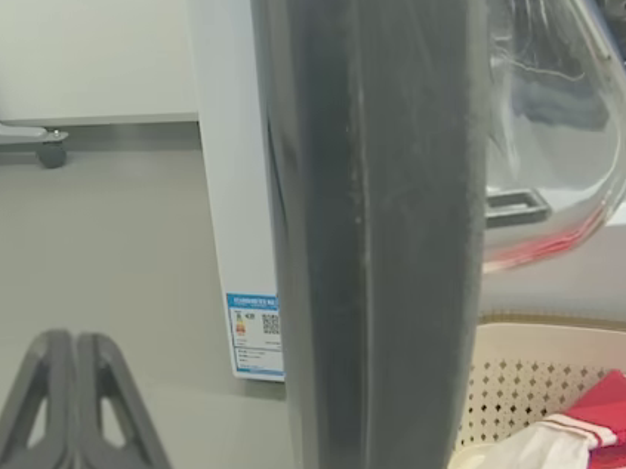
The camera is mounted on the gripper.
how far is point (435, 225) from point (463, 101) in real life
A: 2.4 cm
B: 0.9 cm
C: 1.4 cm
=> A
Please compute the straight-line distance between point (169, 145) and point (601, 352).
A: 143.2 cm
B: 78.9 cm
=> B
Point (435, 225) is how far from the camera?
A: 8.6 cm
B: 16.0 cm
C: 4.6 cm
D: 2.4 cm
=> B
